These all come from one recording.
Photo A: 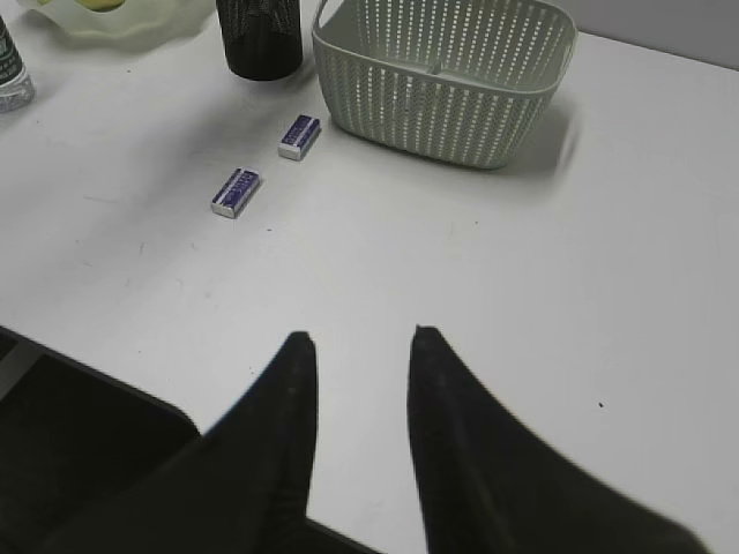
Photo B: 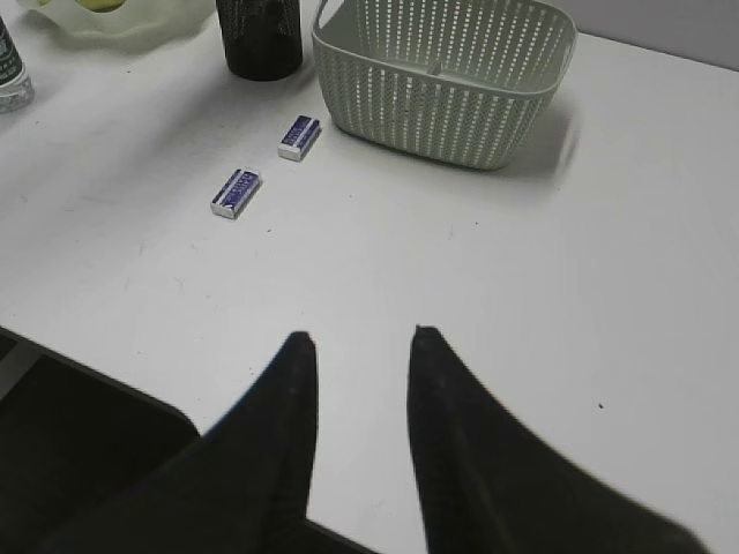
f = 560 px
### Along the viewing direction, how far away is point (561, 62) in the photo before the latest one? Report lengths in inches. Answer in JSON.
{"answer_in": 17.8}

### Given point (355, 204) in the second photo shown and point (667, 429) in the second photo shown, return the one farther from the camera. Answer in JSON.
{"answer": "point (355, 204) in the second photo shown"}

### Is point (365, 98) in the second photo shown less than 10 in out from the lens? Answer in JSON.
{"answer": false}

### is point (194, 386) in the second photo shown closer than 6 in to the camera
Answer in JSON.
{"answer": false}

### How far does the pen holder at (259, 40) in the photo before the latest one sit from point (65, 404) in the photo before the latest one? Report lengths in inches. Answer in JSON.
{"answer_in": 36.5}

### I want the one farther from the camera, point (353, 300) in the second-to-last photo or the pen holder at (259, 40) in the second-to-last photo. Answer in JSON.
{"answer": "pen holder at (259, 40) in the second-to-last photo"}

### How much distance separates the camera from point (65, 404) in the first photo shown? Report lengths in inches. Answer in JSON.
{"answer_in": 44.7}

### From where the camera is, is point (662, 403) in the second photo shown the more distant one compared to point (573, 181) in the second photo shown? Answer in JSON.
{"answer": false}

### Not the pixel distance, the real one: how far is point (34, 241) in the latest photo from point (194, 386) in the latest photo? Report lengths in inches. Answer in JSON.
{"answer_in": 7.1}

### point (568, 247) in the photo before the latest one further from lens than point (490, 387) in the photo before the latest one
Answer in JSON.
{"answer": true}

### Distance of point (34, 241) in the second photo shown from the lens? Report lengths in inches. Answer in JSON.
{"answer_in": 16.8}

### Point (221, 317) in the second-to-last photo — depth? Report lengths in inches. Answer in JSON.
{"answer_in": 15.4}

